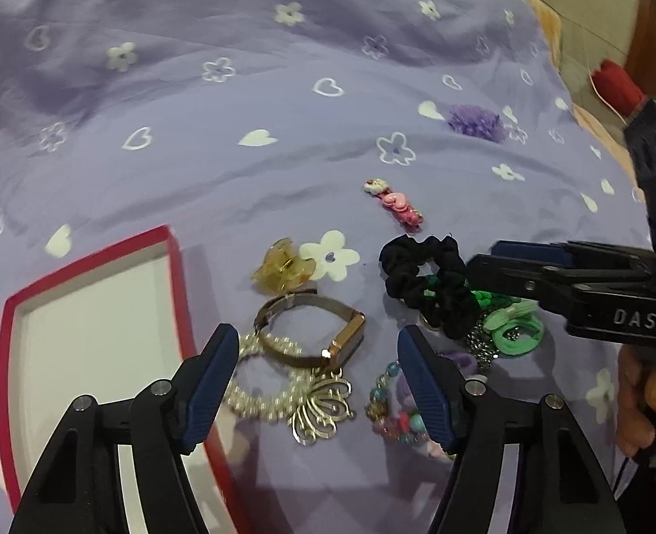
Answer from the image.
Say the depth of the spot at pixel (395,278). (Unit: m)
0.179

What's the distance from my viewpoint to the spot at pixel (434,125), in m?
0.326

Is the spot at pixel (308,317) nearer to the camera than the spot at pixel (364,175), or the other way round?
spot at pixel (308,317)

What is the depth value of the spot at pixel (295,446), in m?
0.143

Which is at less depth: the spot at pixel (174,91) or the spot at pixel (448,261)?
spot at pixel (448,261)

